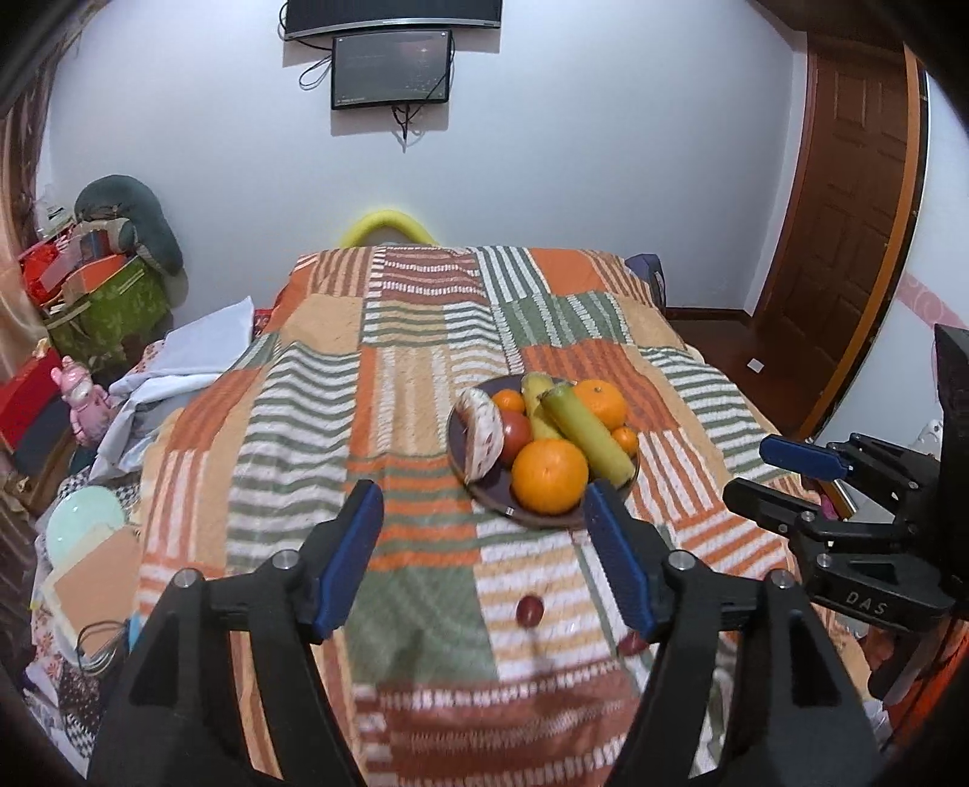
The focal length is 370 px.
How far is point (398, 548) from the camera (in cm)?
27.1
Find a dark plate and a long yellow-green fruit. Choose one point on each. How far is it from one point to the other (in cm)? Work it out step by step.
Dark plate: pixel (492, 490), depth ≈ 31.5 cm
Long yellow-green fruit: pixel (576, 422), depth ≈ 32.4 cm
Difference across the image ≈ 9.5 cm
Depth difference = 32.4 − 31.5 = 0.9 cm
Distance = √(difference across the image² + depth difference²) = √(9.5² + 0.9²) = 9.5 cm
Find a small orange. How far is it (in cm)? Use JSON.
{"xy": [509, 400], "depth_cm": 36.4}
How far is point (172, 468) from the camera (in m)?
0.263
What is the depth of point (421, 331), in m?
0.515
